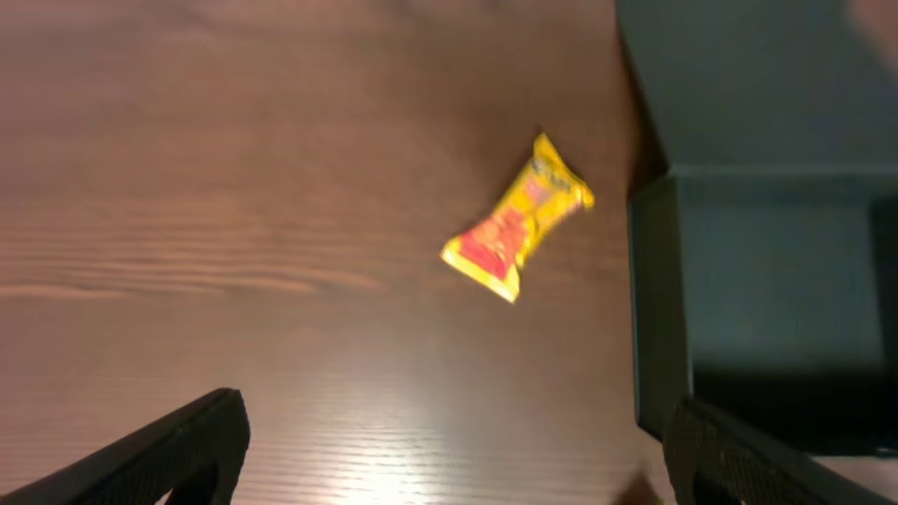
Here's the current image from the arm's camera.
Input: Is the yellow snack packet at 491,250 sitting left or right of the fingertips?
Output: Right.
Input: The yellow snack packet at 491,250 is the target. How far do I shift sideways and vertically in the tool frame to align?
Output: Right 2.9 centimetres, then down 7.7 centimetres.
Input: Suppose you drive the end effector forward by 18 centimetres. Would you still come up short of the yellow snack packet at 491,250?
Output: Yes.
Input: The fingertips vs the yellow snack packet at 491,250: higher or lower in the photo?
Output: Lower.
